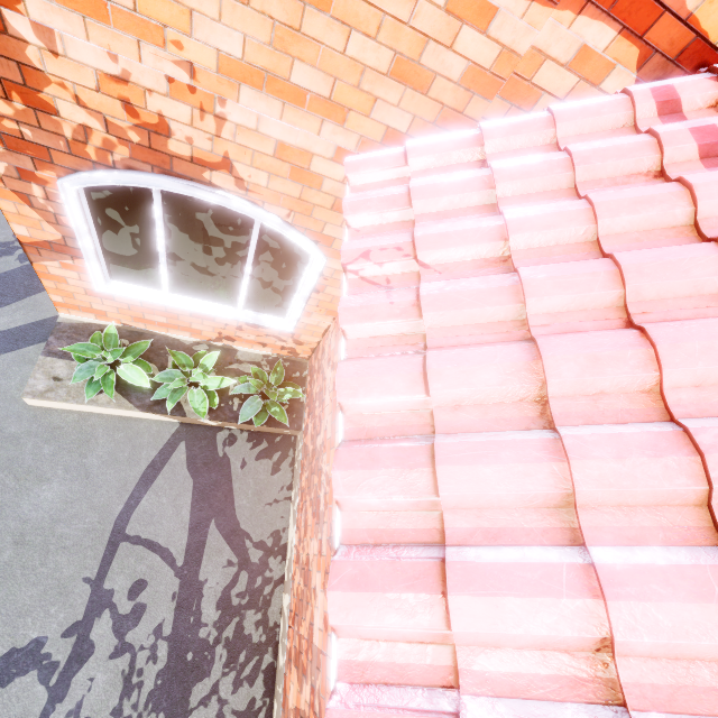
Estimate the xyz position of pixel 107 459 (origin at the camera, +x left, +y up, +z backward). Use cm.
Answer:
(274, -109, -391)

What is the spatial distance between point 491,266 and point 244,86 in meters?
1.73

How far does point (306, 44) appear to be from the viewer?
187 centimetres

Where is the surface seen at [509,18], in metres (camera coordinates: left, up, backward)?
(-0.75, 1.69, -1.78)

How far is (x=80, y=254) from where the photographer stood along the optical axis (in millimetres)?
3221

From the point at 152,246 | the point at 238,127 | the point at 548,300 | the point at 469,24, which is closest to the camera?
the point at 548,300

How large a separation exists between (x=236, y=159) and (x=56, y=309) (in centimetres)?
305

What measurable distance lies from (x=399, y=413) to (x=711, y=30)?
2.50 metres

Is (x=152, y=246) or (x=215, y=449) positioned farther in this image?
(x=215, y=449)

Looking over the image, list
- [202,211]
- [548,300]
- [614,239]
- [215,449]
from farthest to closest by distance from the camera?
[215,449]
[202,211]
[614,239]
[548,300]

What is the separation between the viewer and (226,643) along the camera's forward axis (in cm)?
363

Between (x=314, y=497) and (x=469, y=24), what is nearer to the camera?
(x=469, y=24)

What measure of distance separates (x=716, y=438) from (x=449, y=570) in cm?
94

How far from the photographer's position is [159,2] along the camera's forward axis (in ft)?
5.69

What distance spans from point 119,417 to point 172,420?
21.6 inches

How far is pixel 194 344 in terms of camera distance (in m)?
4.57

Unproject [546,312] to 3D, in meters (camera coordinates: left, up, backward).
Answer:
(-0.80, 0.20, -1.53)

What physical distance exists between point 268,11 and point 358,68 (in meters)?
0.50

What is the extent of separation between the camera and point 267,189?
2627 millimetres

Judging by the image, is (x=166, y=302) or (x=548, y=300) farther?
(x=166, y=302)

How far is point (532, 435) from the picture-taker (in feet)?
4.29

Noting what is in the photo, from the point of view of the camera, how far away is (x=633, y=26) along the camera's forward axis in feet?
5.91

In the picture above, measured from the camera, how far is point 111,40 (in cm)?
186
